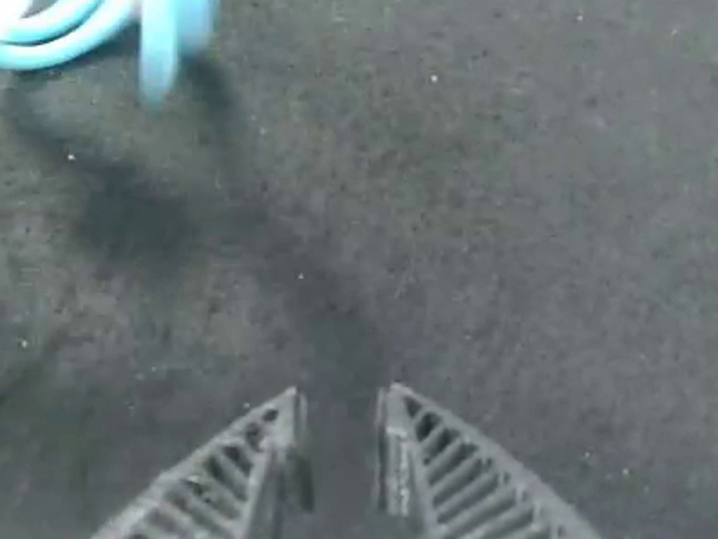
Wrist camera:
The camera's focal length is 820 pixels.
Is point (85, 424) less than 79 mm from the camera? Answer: no
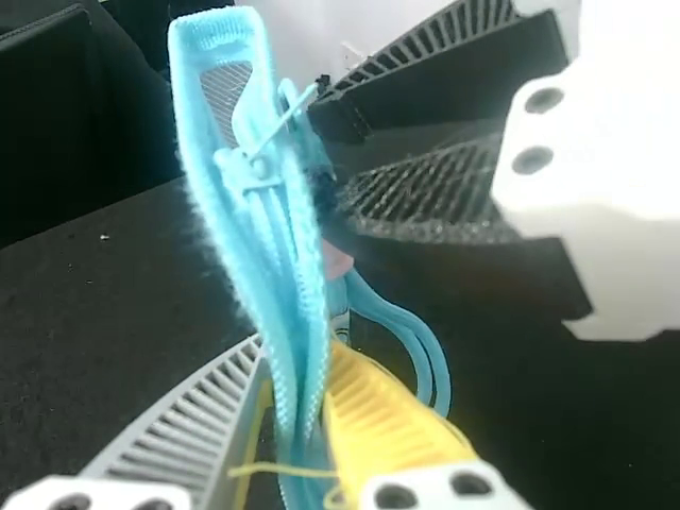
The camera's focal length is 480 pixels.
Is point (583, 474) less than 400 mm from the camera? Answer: yes
